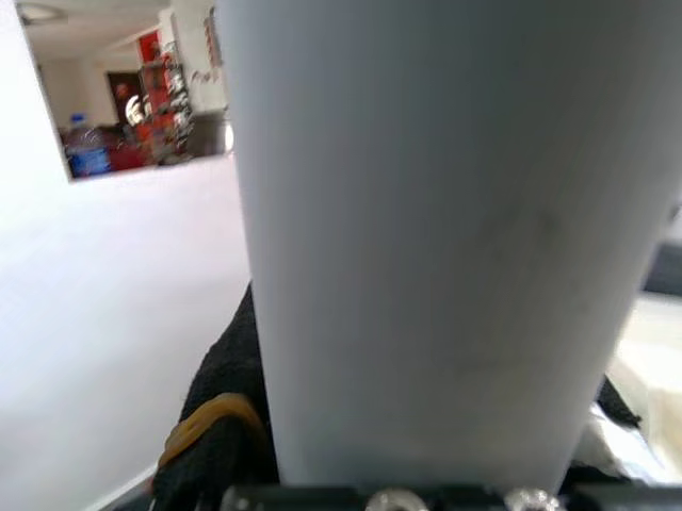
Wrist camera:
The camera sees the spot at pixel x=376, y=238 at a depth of 51 millimetres.
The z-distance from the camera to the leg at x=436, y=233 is 49 millimetres.
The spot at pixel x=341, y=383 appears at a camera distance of 62 millimetres.
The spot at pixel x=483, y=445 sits 64 millimetres from the camera.
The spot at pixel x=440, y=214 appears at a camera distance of 47 millimetres.
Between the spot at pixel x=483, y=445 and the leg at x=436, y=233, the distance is 36 millimetres.
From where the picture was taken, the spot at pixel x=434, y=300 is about 52 millimetres away.
